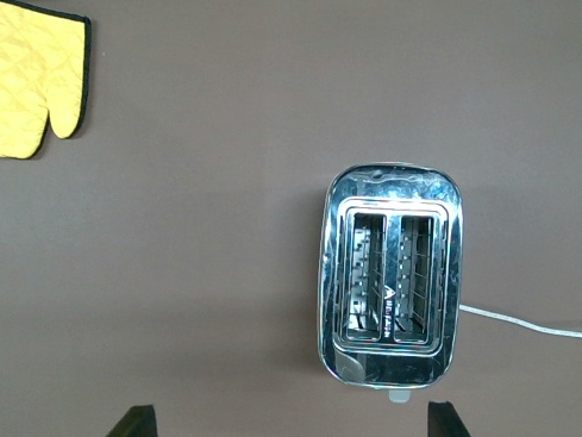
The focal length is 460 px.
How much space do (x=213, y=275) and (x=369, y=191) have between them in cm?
30.5

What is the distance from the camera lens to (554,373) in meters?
0.640

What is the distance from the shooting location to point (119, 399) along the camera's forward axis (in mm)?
702

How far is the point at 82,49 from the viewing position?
0.717m

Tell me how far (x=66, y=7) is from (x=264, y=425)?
0.699 metres

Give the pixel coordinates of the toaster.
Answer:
[390,278]

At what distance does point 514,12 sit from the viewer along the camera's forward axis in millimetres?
667

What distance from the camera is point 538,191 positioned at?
65.4 cm

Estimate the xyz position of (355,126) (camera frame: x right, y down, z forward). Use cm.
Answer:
(9.6, -13.5, 68.3)

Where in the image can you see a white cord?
(581, 335)

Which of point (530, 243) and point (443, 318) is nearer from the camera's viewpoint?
point (443, 318)

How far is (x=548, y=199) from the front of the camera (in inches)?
25.65

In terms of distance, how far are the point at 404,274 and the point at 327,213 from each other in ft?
0.391

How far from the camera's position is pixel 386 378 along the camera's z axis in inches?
19.13

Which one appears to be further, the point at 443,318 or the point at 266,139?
the point at 266,139

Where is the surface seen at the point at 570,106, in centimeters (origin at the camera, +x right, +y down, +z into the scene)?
(41.0, -16.5, 65.4)

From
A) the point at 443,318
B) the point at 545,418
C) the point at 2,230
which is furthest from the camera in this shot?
the point at 2,230

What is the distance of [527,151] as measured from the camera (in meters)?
0.658

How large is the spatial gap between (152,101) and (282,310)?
368mm
